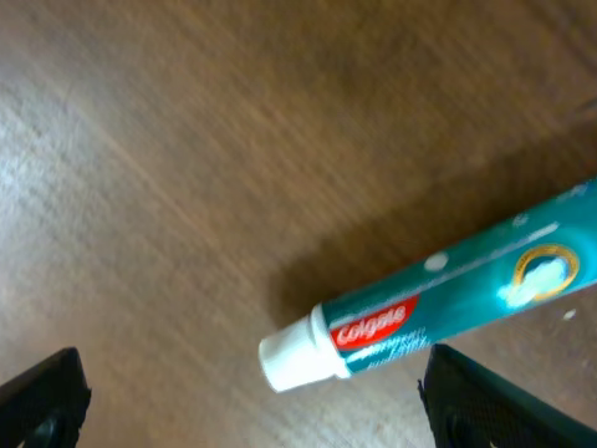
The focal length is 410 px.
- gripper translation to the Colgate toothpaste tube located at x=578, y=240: Right 3.1 inches, up 1.0 inches, forward 0.6 inches
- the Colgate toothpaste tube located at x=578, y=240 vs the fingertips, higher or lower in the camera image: Higher
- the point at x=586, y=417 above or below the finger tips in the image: Below
